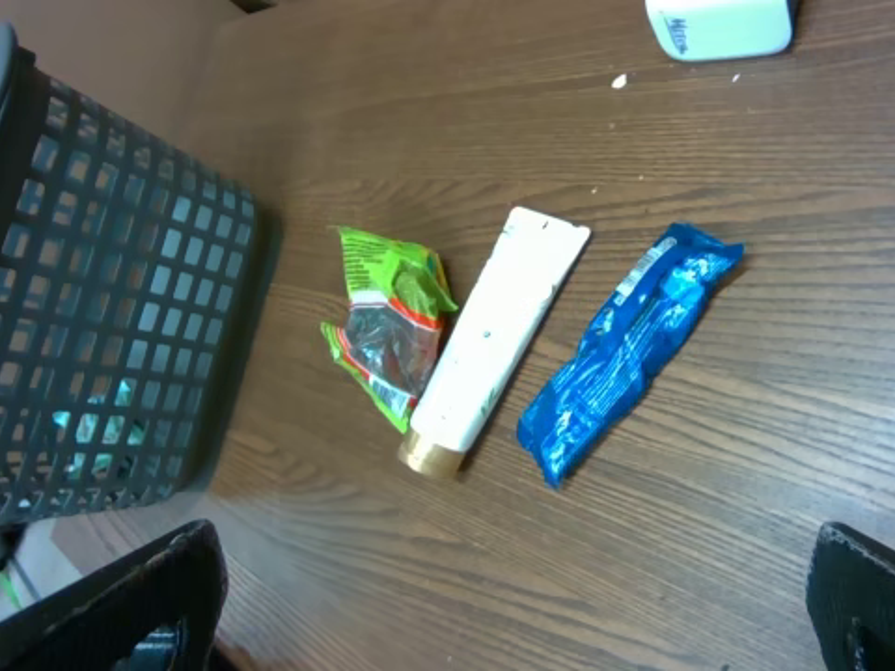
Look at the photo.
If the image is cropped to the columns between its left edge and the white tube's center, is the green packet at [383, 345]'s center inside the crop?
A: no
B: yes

B

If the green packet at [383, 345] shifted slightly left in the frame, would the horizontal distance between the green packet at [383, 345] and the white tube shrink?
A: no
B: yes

A

